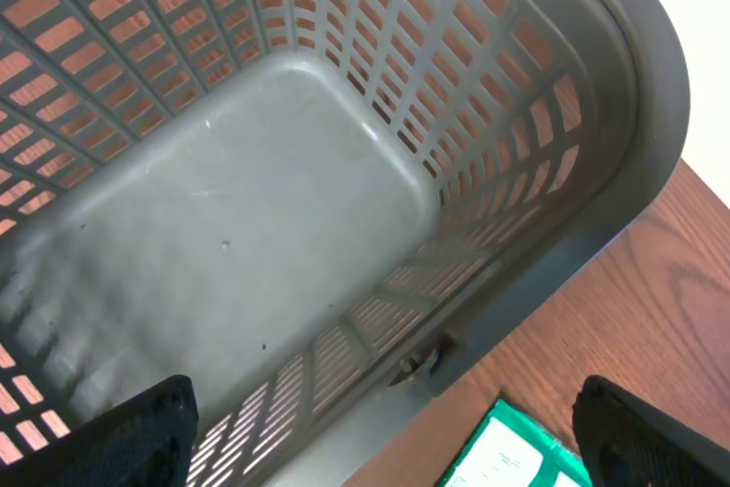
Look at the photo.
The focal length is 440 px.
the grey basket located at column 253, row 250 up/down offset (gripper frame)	Down by 11.2 cm.
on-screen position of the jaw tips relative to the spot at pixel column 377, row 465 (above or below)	Above.
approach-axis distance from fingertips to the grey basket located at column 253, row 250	29.0 cm.
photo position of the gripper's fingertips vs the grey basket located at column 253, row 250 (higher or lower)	Lower.
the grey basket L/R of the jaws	Left.
